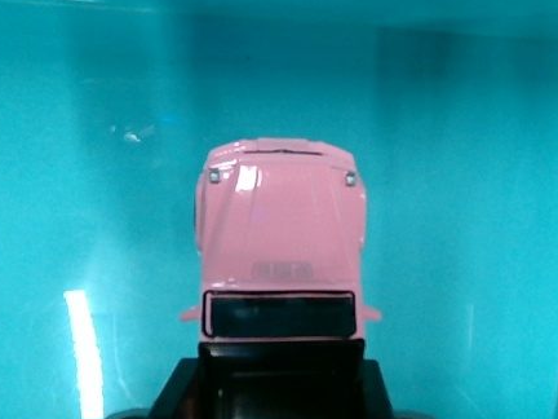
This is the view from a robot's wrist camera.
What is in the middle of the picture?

a pink toy car

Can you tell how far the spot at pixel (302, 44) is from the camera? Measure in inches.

Approximately 7.7 inches.

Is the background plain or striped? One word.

Plain

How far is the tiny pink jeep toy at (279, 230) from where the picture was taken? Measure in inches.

That's 5.9 inches.

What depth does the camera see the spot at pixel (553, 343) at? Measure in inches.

I'd say 9.7 inches.

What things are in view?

pink toy car, black gripper, teal surface

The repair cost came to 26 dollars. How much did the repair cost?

The repair cost 26 dollars.

